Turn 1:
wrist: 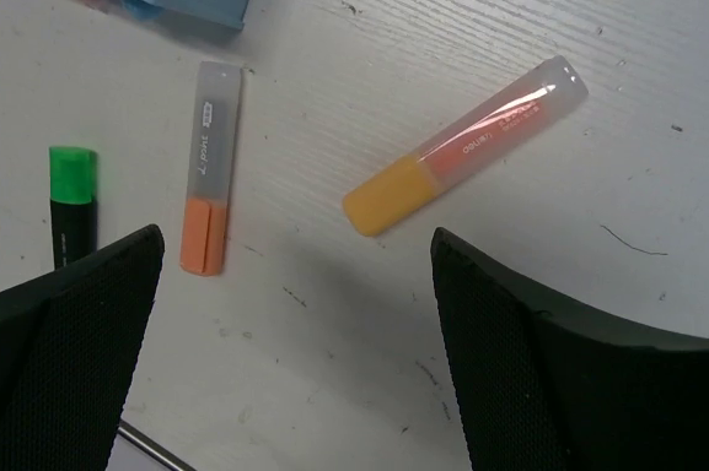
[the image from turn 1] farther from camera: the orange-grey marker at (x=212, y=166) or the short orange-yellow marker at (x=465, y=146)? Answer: orange-grey marker
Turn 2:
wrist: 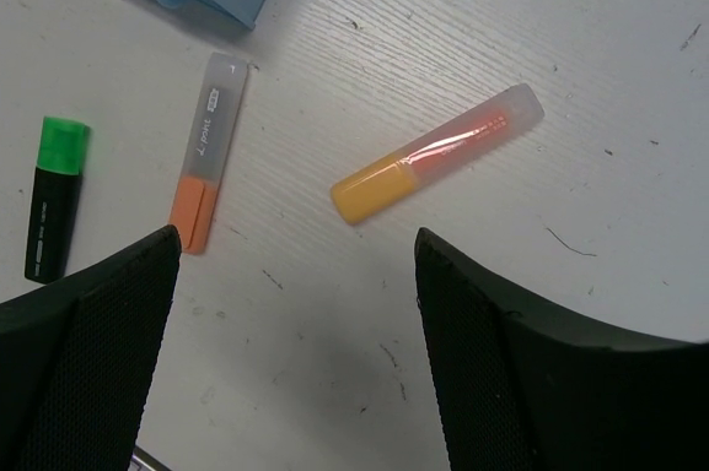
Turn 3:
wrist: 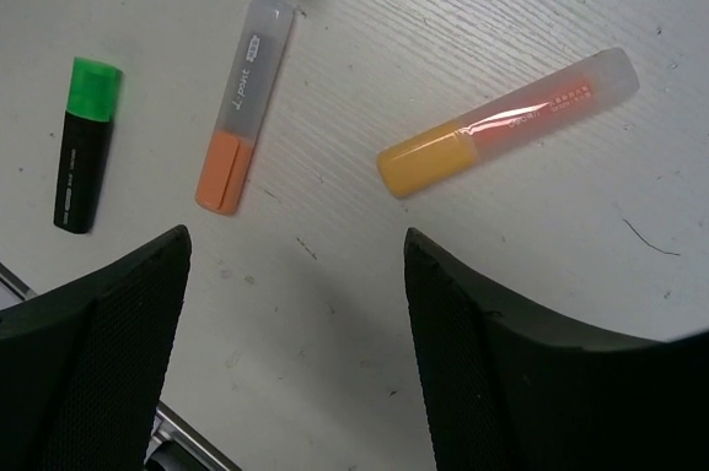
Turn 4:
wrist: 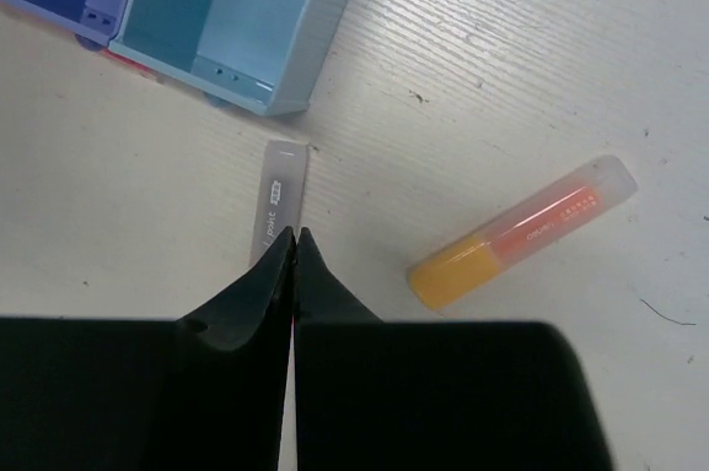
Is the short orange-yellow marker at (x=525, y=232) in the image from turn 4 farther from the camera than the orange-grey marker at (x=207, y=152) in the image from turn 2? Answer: No
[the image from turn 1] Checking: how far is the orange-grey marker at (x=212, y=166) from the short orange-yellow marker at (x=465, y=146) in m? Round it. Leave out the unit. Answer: 0.13
